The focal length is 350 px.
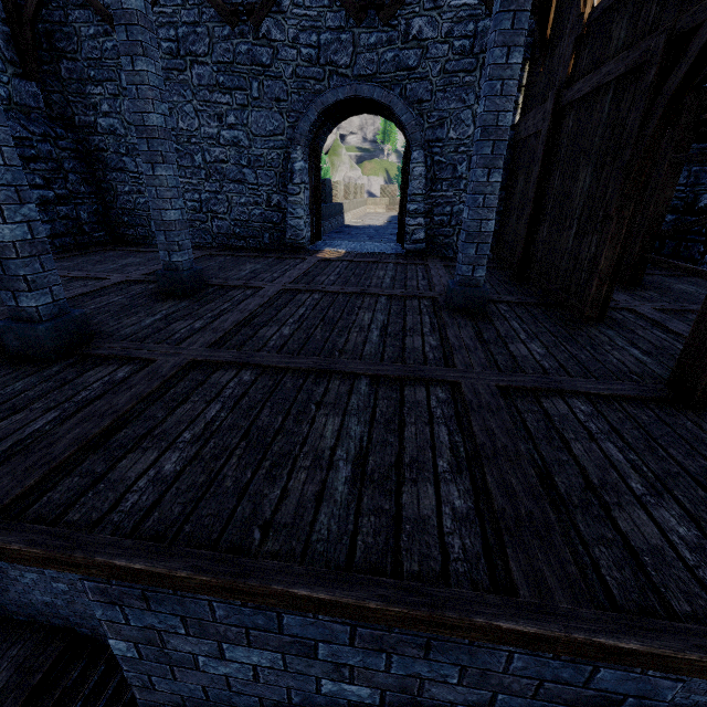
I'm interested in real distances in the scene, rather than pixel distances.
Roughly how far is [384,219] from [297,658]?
22.3 meters

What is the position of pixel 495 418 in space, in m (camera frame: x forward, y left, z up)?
(2.78, -1.12, -0.51)

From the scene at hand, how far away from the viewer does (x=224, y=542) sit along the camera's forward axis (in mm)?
1798

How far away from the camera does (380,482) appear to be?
2.19 meters

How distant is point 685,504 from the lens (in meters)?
2.08

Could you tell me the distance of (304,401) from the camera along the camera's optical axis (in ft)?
9.86

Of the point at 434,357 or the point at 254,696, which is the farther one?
the point at 434,357

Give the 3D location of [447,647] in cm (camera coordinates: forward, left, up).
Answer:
(171, -46, -143)

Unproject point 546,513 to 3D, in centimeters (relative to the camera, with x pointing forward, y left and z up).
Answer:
(197, -107, -89)

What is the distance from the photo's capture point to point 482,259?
4969 millimetres

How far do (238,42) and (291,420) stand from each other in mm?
10047

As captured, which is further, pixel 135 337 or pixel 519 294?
pixel 519 294

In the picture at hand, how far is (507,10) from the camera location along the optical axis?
3.88 m

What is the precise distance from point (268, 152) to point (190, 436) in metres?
9.08

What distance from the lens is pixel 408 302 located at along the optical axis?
5738 millimetres

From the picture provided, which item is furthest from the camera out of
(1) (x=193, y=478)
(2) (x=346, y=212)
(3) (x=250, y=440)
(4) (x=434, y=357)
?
(2) (x=346, y=212)

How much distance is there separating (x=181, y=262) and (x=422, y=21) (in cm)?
760

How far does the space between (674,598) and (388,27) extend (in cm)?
1059

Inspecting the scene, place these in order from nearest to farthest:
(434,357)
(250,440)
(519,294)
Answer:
(250,440) → (434,357) → (519,294)

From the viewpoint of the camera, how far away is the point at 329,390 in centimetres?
318

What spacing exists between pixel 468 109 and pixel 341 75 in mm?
3135

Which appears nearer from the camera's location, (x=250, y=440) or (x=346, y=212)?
(x=250, y=440)

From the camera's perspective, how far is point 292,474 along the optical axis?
2.24m
